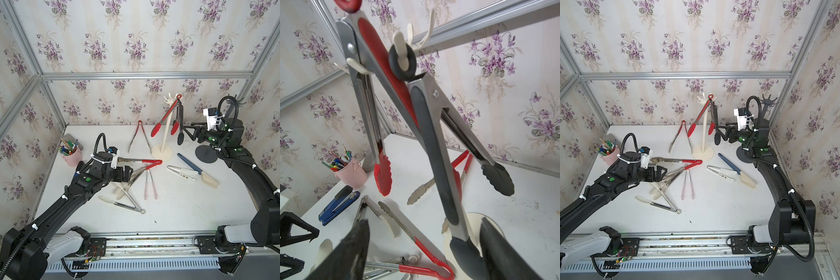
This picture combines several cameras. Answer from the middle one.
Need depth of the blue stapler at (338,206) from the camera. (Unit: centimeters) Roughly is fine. Around 61 centimetres
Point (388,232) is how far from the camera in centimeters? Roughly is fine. Around 48 centimetres
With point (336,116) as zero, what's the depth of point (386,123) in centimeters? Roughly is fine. Around 16 centimetres
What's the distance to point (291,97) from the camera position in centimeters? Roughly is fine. Around 63 centimetres
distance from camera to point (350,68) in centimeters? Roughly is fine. Around 12 centimetres
